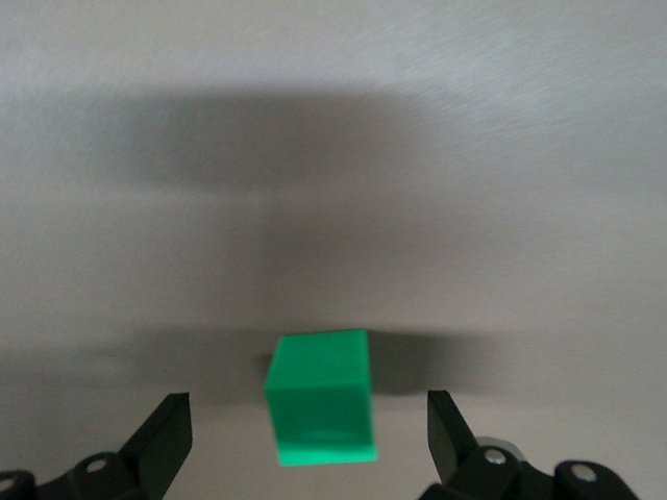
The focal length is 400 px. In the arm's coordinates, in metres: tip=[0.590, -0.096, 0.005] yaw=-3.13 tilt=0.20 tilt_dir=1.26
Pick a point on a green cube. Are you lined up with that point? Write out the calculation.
Green cube: at (320, 399)
Spot straight below the gripper: (309, 398)
Offset right in the picture: about 0.007 m
Offset up in the picture: about 0.018 m
Picture right, in the arm's axes = (cos(yaw), sin(yaw)) = (cos(-3.13), sin(-3.13)) = (-1.000, -0.012)
Picture up, in the arm's axes = (-sin(yaw), cos(yaw)) = (0.012, -1.000)
Move = offset right * picture right + offset up * picture up = 0.007 * (-1.000, -0.012) + 0.018 * (0.012, -1.000) = (-0.007, -0.018) m
Target = tip + move = (0.590, -0.096) + (-0.007, -0.018) = (0.583, -0.114) m
Length of the move = sqrt((-0.007)^2 + (-0.018)^2) = 0.019 m
Lined up (within 0.02 m)? 0.019 < 0.02, so yes
